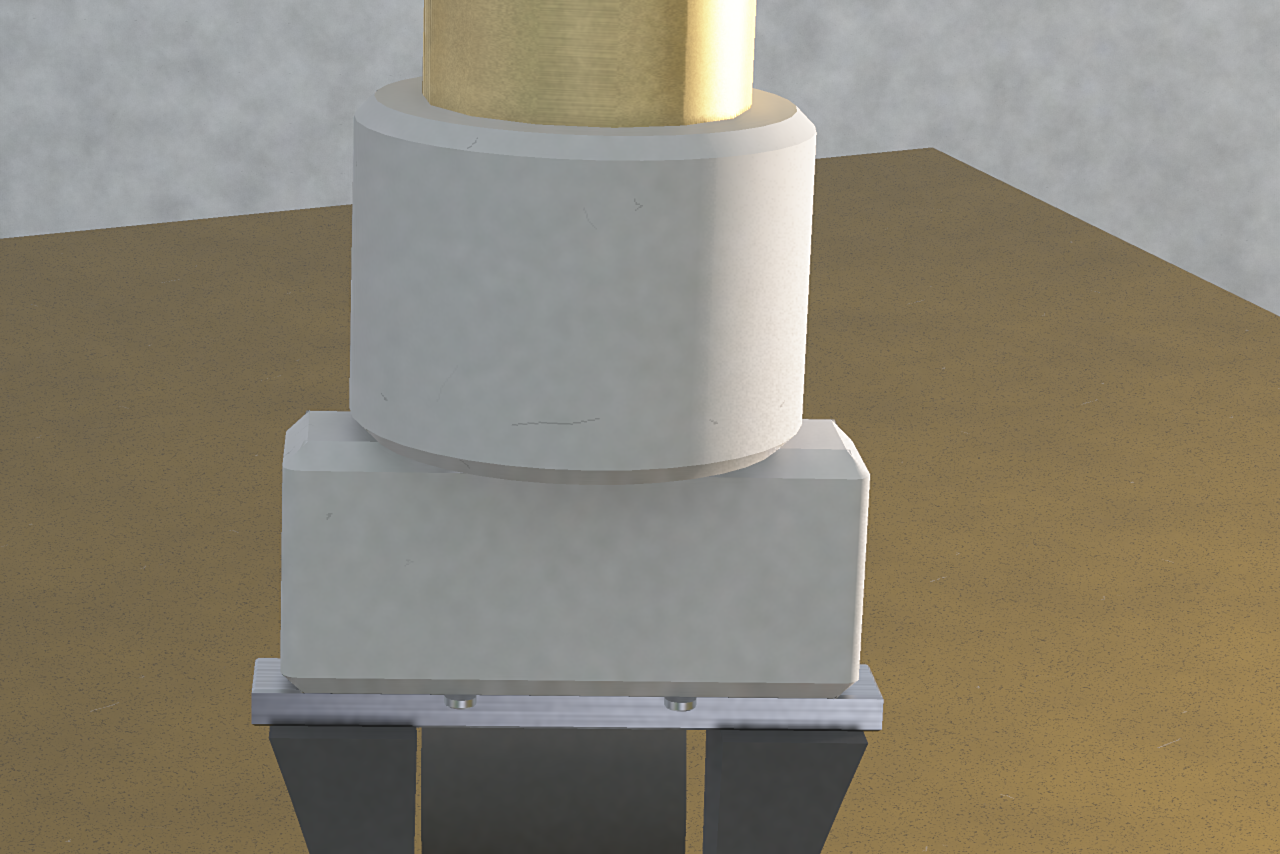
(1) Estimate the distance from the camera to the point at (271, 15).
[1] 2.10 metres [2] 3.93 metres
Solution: 2
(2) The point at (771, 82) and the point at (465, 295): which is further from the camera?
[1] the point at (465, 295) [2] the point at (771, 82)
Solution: 2
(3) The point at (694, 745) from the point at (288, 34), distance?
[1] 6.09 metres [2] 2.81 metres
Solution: 2
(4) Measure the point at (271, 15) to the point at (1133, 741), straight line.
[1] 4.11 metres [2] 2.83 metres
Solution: 2
